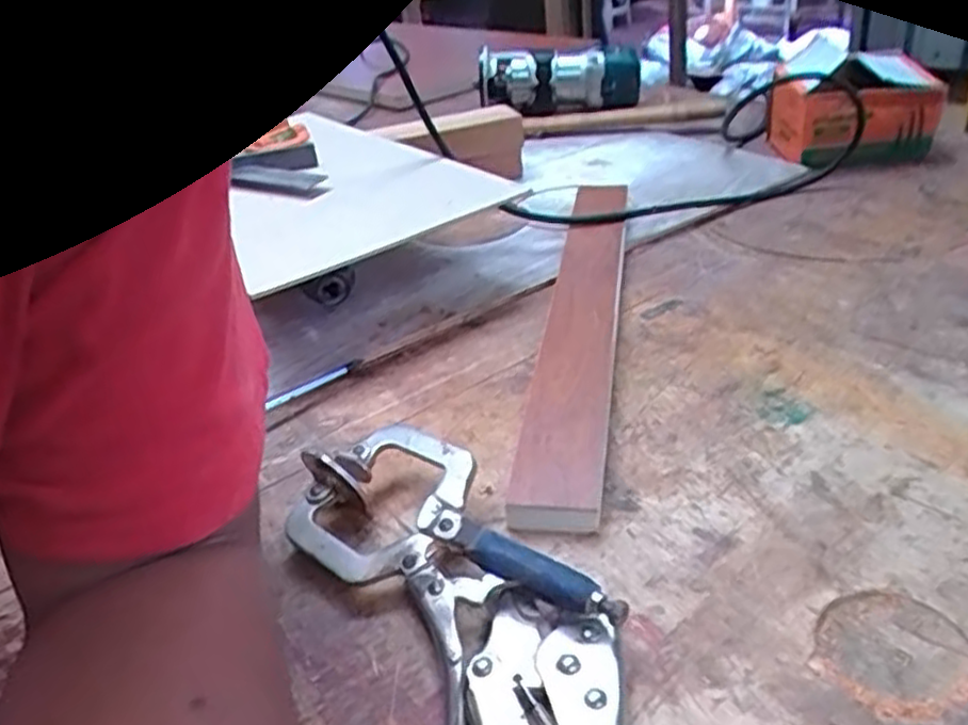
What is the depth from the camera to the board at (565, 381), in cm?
53.6
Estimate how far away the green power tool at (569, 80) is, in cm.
97.6
